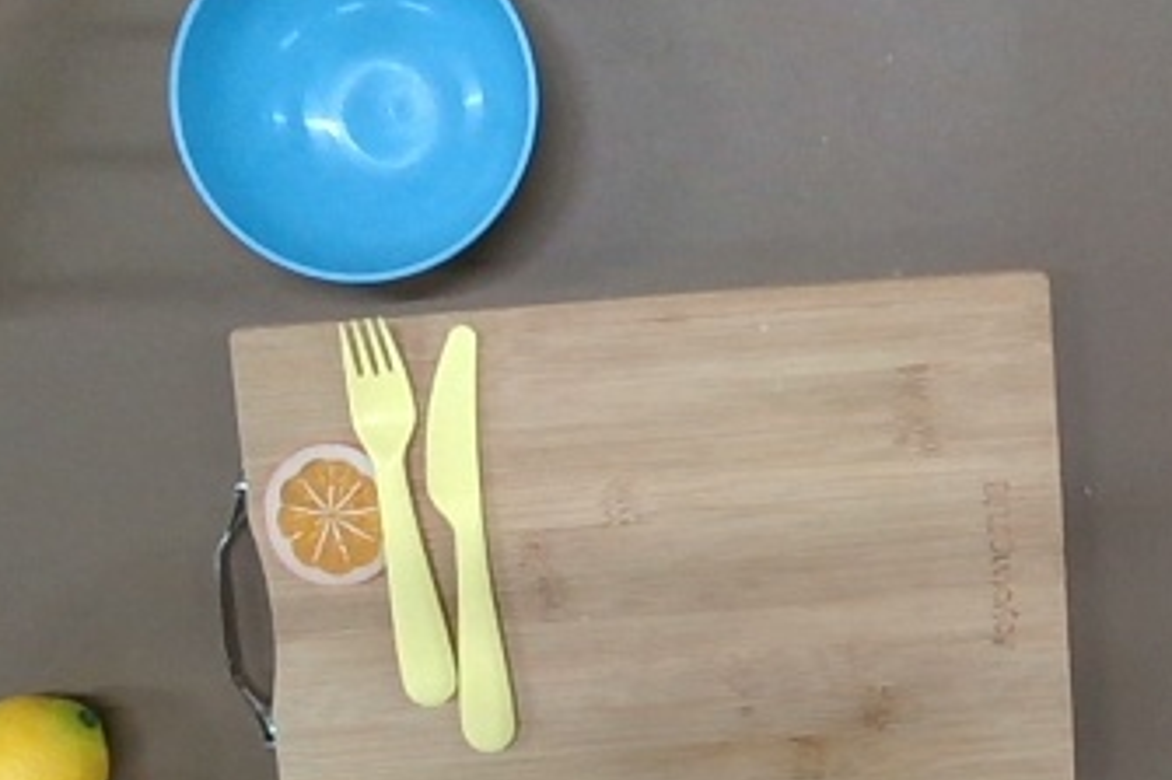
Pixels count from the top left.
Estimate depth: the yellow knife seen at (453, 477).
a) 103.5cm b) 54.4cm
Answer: b
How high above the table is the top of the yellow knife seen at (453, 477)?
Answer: 1.7cm
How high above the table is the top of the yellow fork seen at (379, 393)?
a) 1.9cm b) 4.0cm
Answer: a
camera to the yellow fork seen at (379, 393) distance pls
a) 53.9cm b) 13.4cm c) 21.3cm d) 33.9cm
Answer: a
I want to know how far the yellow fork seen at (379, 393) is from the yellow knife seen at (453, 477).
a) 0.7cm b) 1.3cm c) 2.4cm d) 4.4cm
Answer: d
